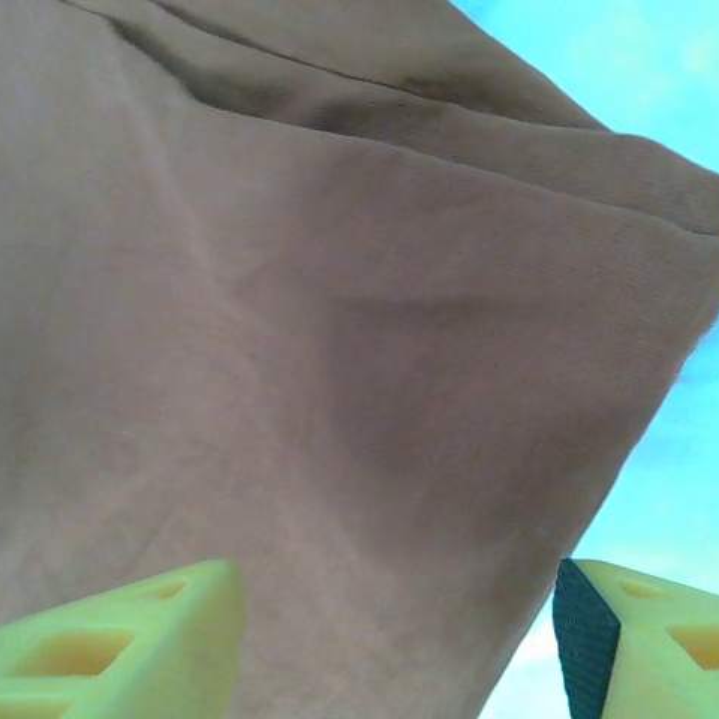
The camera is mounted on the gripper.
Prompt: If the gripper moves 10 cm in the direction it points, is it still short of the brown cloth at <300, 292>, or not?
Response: No.

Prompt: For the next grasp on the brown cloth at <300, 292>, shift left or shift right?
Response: left

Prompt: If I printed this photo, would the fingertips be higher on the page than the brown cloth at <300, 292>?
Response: No.

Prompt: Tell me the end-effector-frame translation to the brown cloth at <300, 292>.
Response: Left 2.6 cm, up 2.2 cm and forward 8.1 cm.

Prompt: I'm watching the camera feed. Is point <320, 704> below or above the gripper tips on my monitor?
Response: Below.

